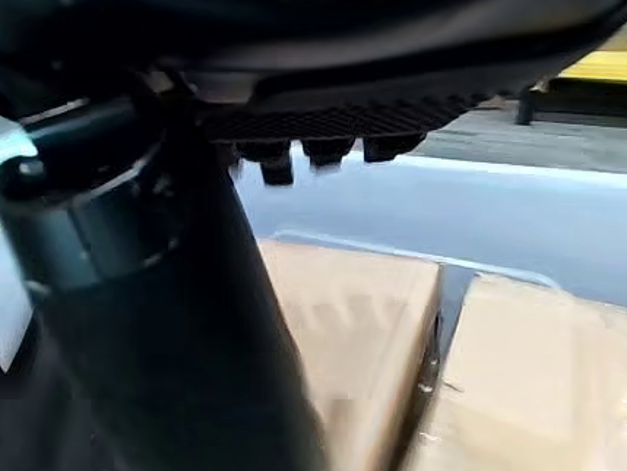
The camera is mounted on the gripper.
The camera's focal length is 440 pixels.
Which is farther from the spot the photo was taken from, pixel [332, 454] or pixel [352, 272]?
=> Pixel [352, 272]
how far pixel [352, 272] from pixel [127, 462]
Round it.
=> Roughly 25 cm
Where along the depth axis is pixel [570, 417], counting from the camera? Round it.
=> Roughly 25 cm
